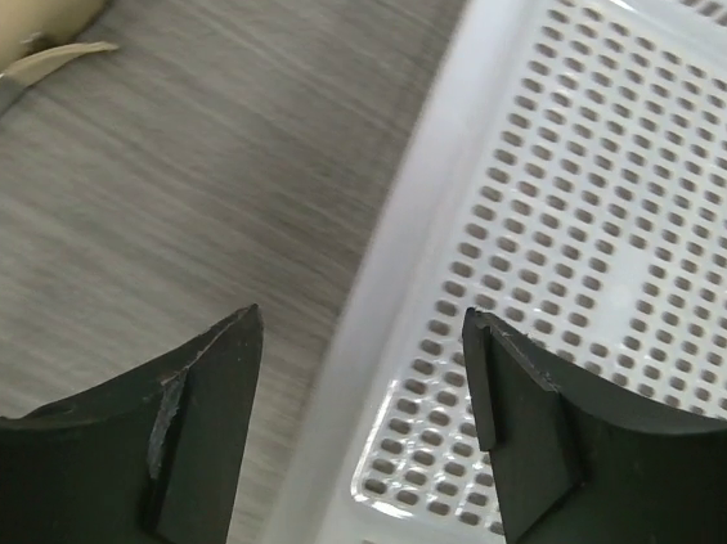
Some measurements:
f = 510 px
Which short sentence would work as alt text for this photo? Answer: A robot gripper hovers over the edge of a white perforated basket.
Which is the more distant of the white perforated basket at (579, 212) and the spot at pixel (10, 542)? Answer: The white perforated basket at (579, 212)
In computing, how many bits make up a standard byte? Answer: Eight bits
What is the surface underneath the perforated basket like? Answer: Grey, with a wood-like grain
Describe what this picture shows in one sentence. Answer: Two dark gripper fingers are above a grey wood-grain surface and a white plastic basket full of small holes, with part of a tan object in the top left corner.
